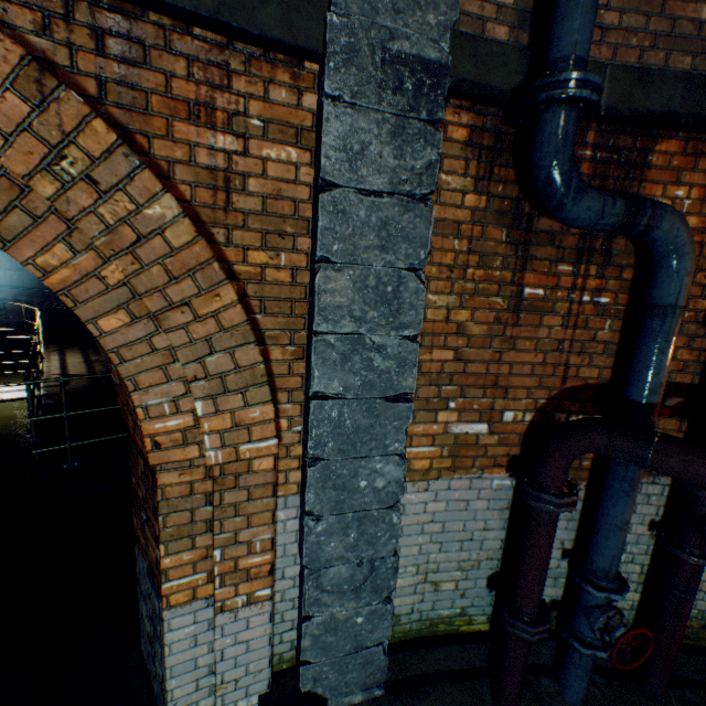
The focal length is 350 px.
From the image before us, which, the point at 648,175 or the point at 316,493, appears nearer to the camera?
the point at 316,493

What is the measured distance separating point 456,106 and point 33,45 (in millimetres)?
2036

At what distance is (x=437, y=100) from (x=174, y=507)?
274 centimetres

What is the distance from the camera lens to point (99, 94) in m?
1.54

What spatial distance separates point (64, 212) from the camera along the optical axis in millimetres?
1473

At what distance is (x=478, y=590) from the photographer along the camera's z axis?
9.65 feet

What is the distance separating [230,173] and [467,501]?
2733 millimetres

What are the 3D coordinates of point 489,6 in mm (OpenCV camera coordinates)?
(788, -2006, 2041)

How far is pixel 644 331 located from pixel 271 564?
9.28 feet

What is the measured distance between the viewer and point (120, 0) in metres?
1.50

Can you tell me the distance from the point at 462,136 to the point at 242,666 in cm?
370

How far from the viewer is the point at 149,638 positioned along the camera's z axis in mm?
2709

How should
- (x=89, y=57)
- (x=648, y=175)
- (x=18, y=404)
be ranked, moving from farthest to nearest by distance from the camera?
(x=18, y=404) > (x=648, y=175) > (x=89, y=57)

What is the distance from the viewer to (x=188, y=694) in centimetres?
241

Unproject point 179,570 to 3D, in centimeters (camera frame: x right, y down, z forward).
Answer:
(-108, 136, 220)

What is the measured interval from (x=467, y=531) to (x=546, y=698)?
1504 mm

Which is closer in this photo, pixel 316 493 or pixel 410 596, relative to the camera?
pixel 316 493

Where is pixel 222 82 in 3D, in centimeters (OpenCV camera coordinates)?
(-64, -132, 172)

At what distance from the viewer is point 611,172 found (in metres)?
2.34

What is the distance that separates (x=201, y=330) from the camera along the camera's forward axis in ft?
5.87

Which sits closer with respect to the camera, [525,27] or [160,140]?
[160,140]

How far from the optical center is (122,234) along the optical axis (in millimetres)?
1572

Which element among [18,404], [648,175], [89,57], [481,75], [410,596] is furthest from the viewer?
[18,404]
